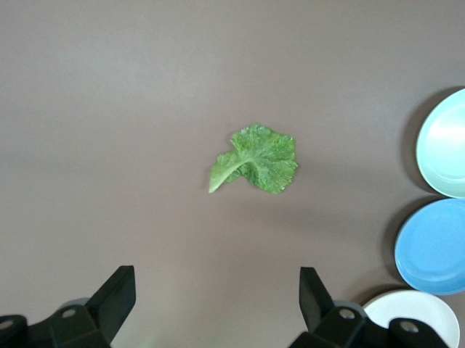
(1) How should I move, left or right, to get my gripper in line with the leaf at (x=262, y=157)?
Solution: Right for the leaf at (x=262, y=157).
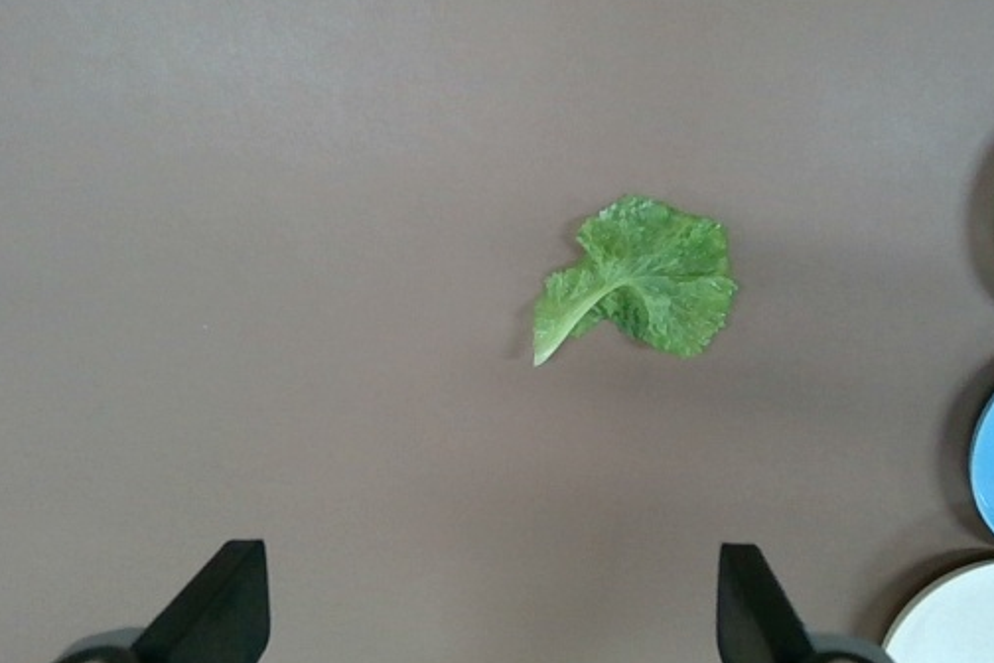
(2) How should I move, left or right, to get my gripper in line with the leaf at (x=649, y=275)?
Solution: Right for the leaf at (x=649, y=275).
